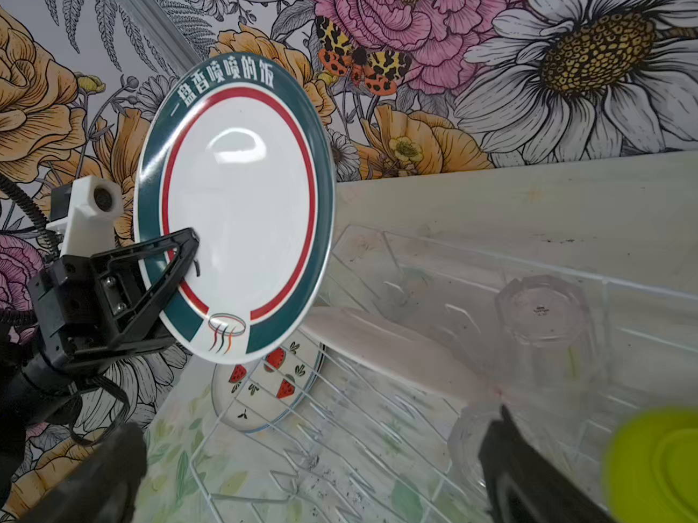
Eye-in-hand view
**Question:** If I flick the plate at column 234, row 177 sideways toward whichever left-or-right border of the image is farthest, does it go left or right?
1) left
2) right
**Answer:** 2

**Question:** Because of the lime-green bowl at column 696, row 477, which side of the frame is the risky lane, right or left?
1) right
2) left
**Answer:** 1

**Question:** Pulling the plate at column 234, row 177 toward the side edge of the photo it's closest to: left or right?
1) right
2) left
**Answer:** 2

